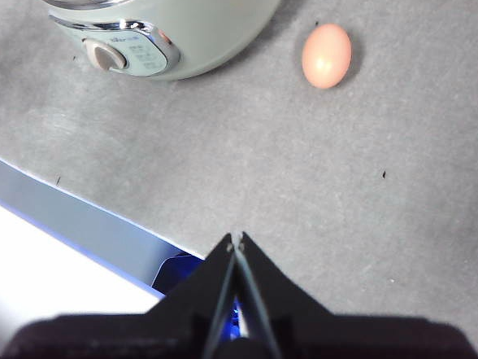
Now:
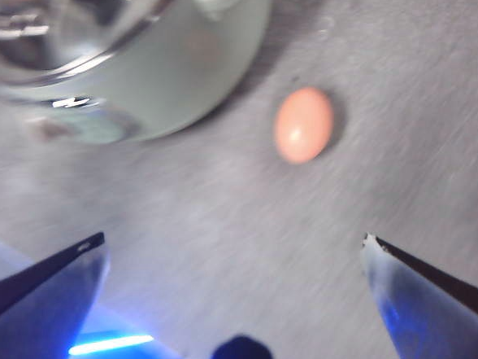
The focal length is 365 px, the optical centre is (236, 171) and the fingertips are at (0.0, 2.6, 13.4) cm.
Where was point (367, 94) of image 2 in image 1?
[381, 32]
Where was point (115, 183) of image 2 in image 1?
[154, 120]
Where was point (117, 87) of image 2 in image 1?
[166, 12]
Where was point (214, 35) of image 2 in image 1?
out of view
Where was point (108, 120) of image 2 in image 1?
[153, 48]
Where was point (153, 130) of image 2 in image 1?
[191, 63]
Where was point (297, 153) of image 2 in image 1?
[321, 80]
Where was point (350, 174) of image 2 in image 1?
[369, 98]
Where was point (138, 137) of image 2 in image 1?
[178, 70]
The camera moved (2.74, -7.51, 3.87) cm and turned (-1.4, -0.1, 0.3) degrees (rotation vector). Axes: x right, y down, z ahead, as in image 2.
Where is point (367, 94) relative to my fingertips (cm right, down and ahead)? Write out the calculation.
Match in image 1: (381, 32)
Lens distortion: small
Corrected for the turn = (381, 32) rotated by (1.4, 0.1, -0.3) degrees = (382, 21)
Shift in y = 21 - 94 = -73 px
Pixels from centre = 21 - 171 = -150 px
Depth = (focal length × move down - pixels from centre × move ahead) / shift = (365 × (-7.51) - (-150) × 3.87) / (-73) = (-2741.15 - (-580.5)) / (-73) = -2160.65 / (-73) = 29.6 cm
Right of the camera = (x - centre x) × depth / focal length = (367 - 236) × 29.6 / 365 = 10.6 cm
Down from the camera = (y - centre y) × depth / focal length = (94 - 171) × 29.6 / 365 = -6.2 cm
Offset = (right, down, depth) - fingertips = (10.6, -6.2, 29.6) - (0.0, 2.6, 13.4) = (10.6, -8.8, 16.2) cm
Between the fingers? no
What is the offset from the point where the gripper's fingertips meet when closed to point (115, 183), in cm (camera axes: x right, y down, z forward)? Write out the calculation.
Match in image 1: (154, 120)
Lens distortion: small
Corrected for the turn = (154, 120) rotated by (1.4, 0.1, -0.3) degrees = (154, 111)
Shift in y = 111 - 183 = -72 px
Pixels from centre = 111 - 171 = -60 px
Depth = (focal length × move down - pixels from centre × move ahead) / shift = (365 × (-7.51) - (-60) × 3.87) / (-72) = (-2741.15 - (-232.2)) / (-72) = -2508.95 / (-72) = 34.8 cm
Right of the camera = (x - centre x) × depth / focal length = (115 - 236) × 34.8 / 365 = -11.5 cm
Down from the camera = (y - centre y) × depth / focal length = (183 - 171) × 34.8 / 365 = 1.1 cm
Offset = (right, down, depth) - fingertips = (-11.5, 1.1, 34.8) - (0.0, 2.6, 13.4) = (-11.5, -1.5, 21.4) cm
Between the fingers? no
